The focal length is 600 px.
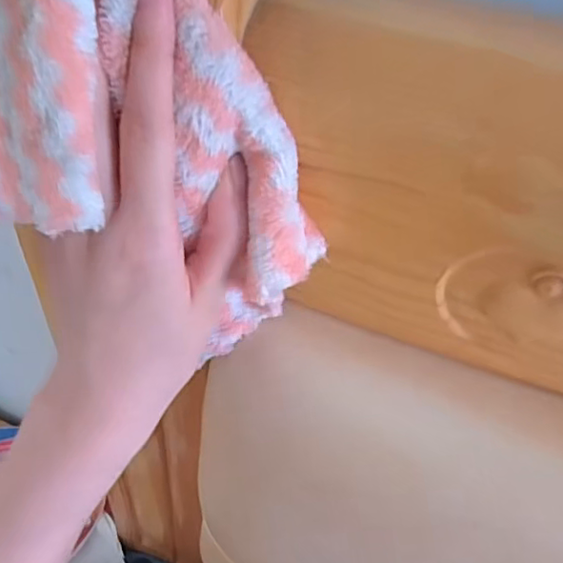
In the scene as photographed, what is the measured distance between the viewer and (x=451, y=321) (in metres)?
0.239

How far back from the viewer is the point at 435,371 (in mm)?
242

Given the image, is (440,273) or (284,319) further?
(284,319)

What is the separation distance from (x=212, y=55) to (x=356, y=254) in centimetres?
8.9

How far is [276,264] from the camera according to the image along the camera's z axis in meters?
0.214

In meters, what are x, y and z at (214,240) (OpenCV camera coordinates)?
(-0.024, -0.014, 0.221)

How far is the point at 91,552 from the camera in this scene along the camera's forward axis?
1.959 ft

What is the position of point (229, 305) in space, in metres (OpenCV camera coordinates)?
(-0.023, 0.011, 0.257)

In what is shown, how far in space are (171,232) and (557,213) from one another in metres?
0.120

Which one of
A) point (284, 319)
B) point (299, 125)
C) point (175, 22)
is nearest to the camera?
point (175, 22)

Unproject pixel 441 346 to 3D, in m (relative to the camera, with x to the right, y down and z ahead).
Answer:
(0.064, 0.027, 0.246)

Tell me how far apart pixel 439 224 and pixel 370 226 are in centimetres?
2.4

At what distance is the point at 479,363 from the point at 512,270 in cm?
4.5

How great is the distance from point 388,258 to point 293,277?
38mm

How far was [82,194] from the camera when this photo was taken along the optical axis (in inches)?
7.28

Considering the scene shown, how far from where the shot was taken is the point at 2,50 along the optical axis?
0.587 feet

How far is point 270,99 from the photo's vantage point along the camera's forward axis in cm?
20.2

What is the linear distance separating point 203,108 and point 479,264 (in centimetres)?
10.6

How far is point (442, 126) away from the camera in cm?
19.2

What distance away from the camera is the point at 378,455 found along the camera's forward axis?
242 millimetres

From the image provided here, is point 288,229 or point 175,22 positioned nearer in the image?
point 175,22

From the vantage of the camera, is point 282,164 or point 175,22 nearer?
point 175,22

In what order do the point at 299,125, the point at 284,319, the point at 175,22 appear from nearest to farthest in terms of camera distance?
the point at 175,22, the point at 299,125, the point at 284,319
